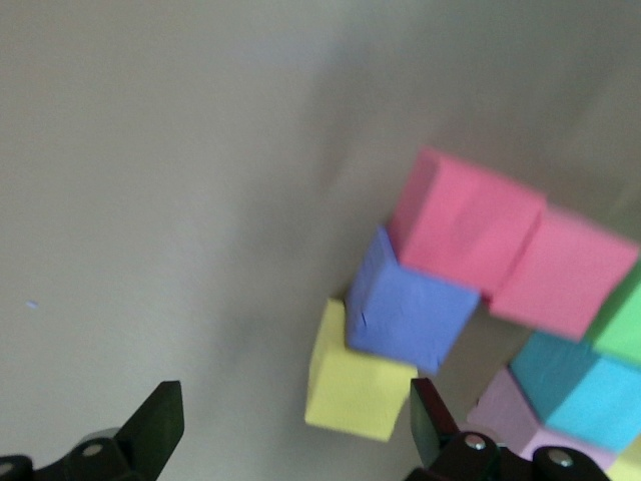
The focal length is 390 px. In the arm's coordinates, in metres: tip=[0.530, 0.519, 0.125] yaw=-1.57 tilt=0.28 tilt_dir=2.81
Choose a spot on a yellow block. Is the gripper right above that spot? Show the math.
Yellow block: pixel (357, 390)
Going straight down, the gripper lands at: (322, 259)
Error right in the image: about 0.026 m
Error up in the image: about -0.057 m
Image right, in the arm's axes = (cos(yaw), sin(yaw)) = (cos(-1.57), sin(-1.57)) = (0.001, -1.000)
Image up, in the arm's axes = (-sin(yaw), cos(yaw)) = (1.000, 0.001)
Move = error right * image right + error up * image up = 0.026 * (0.001, -1.000) + (-0.057) * (1.000, 0.001) = (-0.057, -0.026) m
Target = tip + move = (0.530, 0.519) + (-0.057, -0.026) = (0.473, 0.493) m
Distance to move = sqrt((-0.057)^2 + (-0.026)^2) = 0.063 m
Lined up (within 0.02 m)? 0.063 >= 0.02, so no
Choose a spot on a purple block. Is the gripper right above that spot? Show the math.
Purple block: pixel (408, 315)
Going straight down, the gripper lands at: (322, 259)
Error right in the image: about 0.054 m
Error up in the image: about -0.005 m
Image right, in the arm's axes = (cos(yaw), sin(yaw)) = (cos(-1.57), sin(-1.57)) = (0.001, -1.000)
Image up, in the arm's axes = (-sin(yaw), cos(yaw)) = (1.000, 0.001)
Move = error right * image right + error up * image up = 0.054 * (0.001, -1.000) + (-0.005) * (1.000, 0.001) = (-0.005, -0.054) m
Target = tip + move = (0.530, 0.519) + (-0.005, -0.054) = (0.525, 0.465) m
Distance to move = sqrt((-0.005)^2 + (-0.054)^2) = 0.054 m
Lined up (within 0.02 m)? 0.054 >= 0.02, so no
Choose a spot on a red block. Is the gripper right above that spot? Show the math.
Red block: pixel (464, 220)
Going straight down, the gripper lands at: (322, 259)
Error right in the image: about 0.078 m
Error up in the image: about 0.052 m
Image right, in the arm's axes = (cos(yaw), sin(yaw)) = (cos(-1.57), sin(-1.57)) = (0.001, -1.000)
Image up, in the arm's axes = (-sin(yaw), cos(yaw)) = (1.000, 0.001)
Move = error right * image right + error up * image up = 0.078 * (0.001, -1.000) + 0.052 * (1.000, 0.001) = (0.052, -0.078) m
Target = tip + move = (0.530, 0.519) + (0.052, -0.078) = (0.582, 0.441) m
Distance to move = sqrt(0.052^2 + (-0.078)^2) = 0.094 m
Lined up (within 0.02 m)? 0.094 >= 0.02, so no
